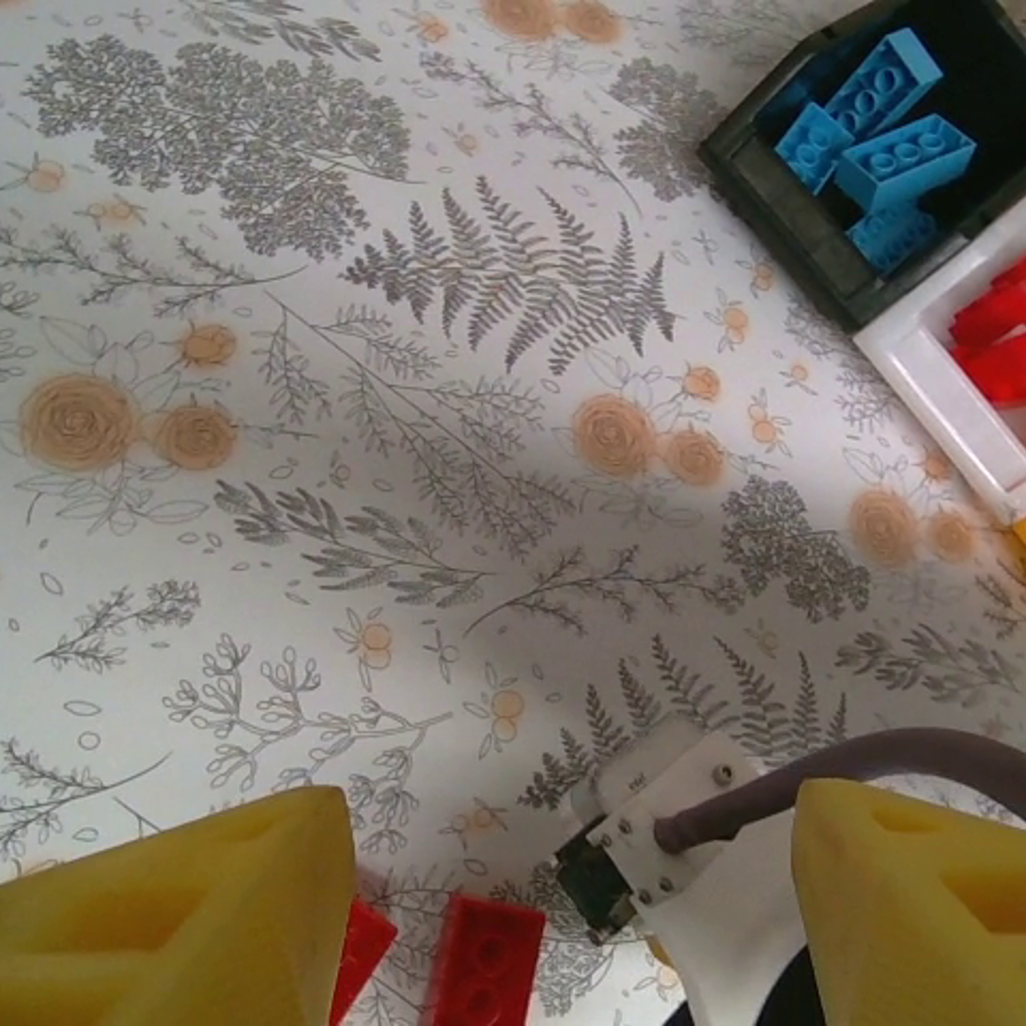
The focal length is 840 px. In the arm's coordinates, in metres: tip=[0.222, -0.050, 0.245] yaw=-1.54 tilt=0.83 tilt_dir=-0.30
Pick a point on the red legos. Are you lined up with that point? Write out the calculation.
Red legos: at (490, 965)
Going straight down, the gripper lands at: (356, 802)
Error right in the image ≈ 0.046 m
Error up in the image ≈ -0.052 m
Image right, in the arm's axes = (cos(yaw), sin(yaw)) = (cos(-1.54), sin(-1.54)) = (0.031, -1.000)
Image up, in the arm's axes = (-sin(yaw), cos(yaw)) = (1.000, 0.031)
Move = error right × image right + error up × image up = 0.046 × (0.031, -1.000) + (-0.052) × (1.000, 0.031) = (-0.051, -0.048) m
New position = tip + move = (0.222, -0.050) + (-0.051, -0.048) = (0.171, -0.098) m
Distance to move = √((-0.051)² + (-0.048)²) = 0.070 m
Lined up (within 0.02 m)? 0.070 ≥ 0.02, so no
